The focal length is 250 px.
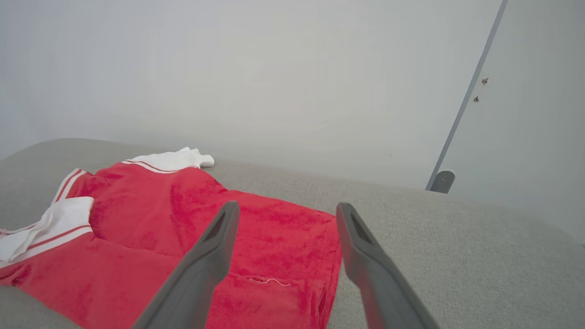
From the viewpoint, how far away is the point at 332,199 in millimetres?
367

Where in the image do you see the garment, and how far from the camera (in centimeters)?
[164,227], 28.2 centimeters

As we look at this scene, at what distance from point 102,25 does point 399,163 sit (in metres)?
0.784

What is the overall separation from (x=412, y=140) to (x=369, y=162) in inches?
4.14

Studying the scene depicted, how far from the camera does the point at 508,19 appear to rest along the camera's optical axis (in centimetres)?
45.6

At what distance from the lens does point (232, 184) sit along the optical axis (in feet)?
1.295

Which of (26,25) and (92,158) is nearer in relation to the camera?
(92,158)

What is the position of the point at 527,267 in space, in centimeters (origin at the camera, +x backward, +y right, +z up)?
(-27.9, 27.8, -12.1)

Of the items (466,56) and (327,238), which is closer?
(327,238)

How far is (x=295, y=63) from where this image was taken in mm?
532

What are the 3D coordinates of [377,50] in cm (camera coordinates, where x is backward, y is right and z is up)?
(-48.2, 15.8, 21.2)

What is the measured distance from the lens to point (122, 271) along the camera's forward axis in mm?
236

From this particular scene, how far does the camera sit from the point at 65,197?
33.0 cm

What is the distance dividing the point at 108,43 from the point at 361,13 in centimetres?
60.2

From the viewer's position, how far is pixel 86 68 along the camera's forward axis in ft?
2.204

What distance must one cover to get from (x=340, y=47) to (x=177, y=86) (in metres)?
0.406

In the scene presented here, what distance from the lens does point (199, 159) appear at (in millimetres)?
447

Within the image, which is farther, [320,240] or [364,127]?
[364,127]
